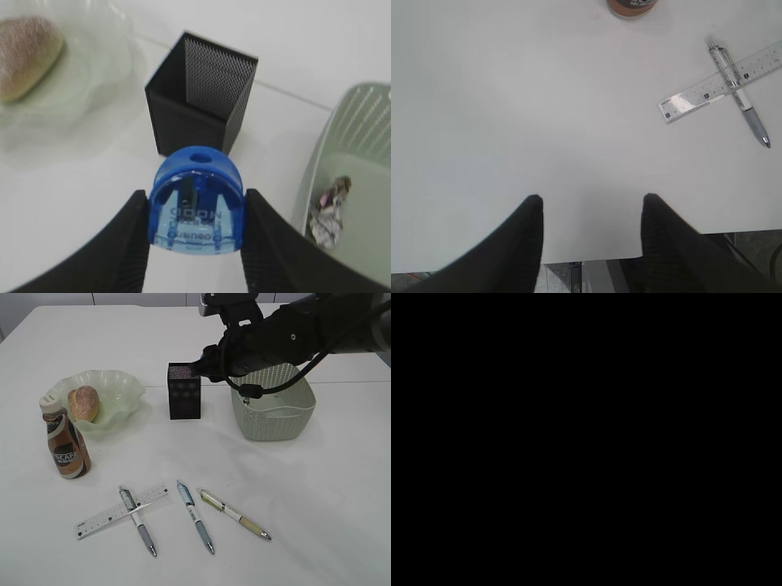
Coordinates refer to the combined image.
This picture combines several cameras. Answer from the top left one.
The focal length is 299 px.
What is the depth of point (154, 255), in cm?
27.9
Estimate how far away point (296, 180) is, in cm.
31.9
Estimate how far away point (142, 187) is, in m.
0.313
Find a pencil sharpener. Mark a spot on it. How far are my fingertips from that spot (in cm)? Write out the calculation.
Where the fingertips would meet: at (193, 197), depth ≈ 12.1 cm
Pencil sharpener: at (197, 203), depth ≈ 10.9 cm
Ahead = object depth - fingertip depth = 10.9 - 12.1 = -1.2 cm
Right of the fingertips ≈ 0.1 cm
Down from the fingertips ≈ -0.1 cm
Total distance = sqrt(ahead^2 + right^2 + down^2) = sqrt((-1.2)^2 + 0.1^2 + (-0.1)^2) = 1.2 cm
